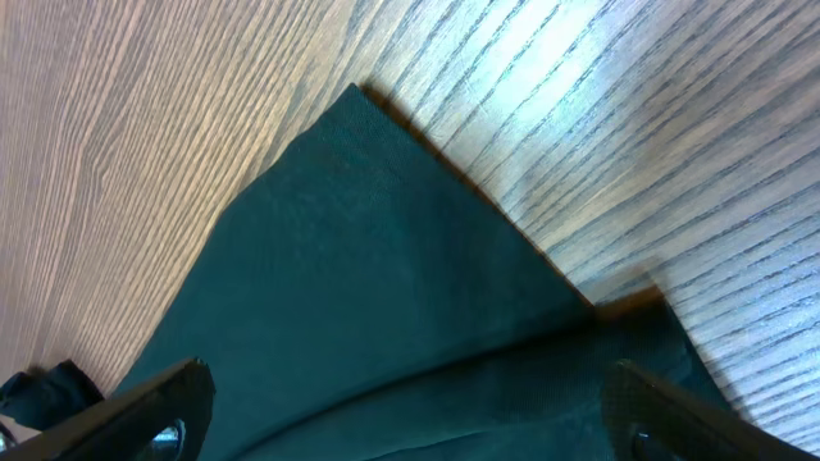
Relative to the gripper, how far over to the left or right is the cloth located at (x=359, y=256), in millimetres? Reply in plain English.
Best guess: 22 mm left.
What is the depth gap between the gripper fingertips and the cloth located at (x=359, y=256), along the approach direction only, in millimetres? Reply in plain English.
97 mm forward.
